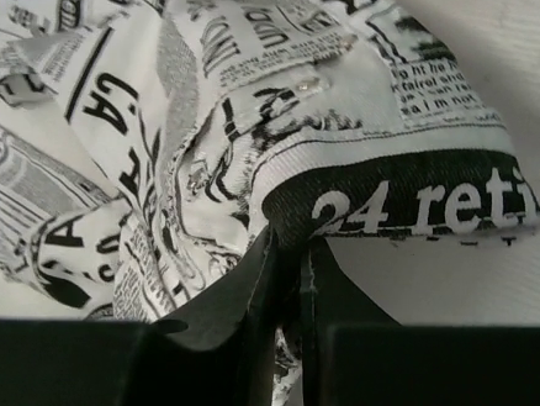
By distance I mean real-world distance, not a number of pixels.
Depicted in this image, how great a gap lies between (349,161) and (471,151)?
0.132ft

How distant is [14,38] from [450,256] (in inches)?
18.00

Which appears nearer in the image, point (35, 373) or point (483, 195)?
point (35, 373)

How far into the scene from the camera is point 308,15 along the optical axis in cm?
22.0

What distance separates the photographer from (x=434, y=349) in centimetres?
3.2

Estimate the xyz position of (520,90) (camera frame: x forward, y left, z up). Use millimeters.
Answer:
(234, -128, 57)

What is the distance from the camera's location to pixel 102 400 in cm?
3.7

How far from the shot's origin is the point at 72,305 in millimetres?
426

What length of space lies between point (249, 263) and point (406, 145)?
62mm

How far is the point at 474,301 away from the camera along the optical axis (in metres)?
0.268

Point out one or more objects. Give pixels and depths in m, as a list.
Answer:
- black waistband [413,204]: 0.137 m

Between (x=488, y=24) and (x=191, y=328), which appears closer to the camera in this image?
(x=191, y=328)

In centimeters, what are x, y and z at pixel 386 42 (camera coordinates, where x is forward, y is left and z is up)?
(20.0, -5.0, 6.8)

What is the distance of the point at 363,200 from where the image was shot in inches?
5.20

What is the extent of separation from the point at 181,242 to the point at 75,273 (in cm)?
24.4

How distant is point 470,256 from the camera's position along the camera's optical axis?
265mm

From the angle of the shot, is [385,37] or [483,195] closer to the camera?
[483,195]

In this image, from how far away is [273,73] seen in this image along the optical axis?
0.171 metres
